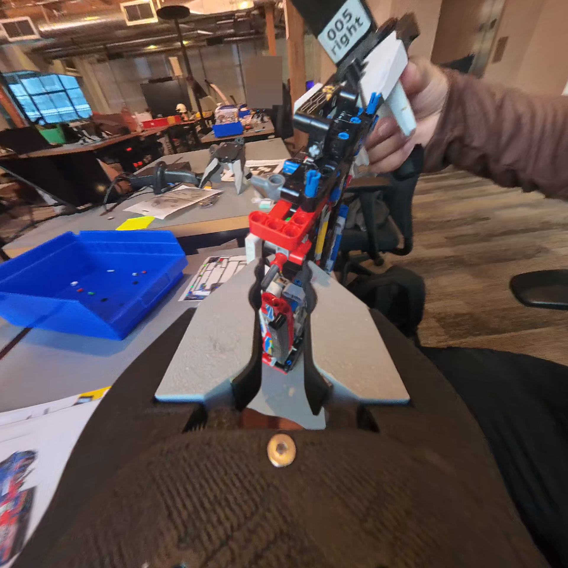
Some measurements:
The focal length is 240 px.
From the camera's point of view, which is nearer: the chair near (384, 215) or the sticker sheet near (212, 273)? the sticker sheet
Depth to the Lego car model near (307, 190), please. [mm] 109 mm
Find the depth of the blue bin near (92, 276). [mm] 570 mm
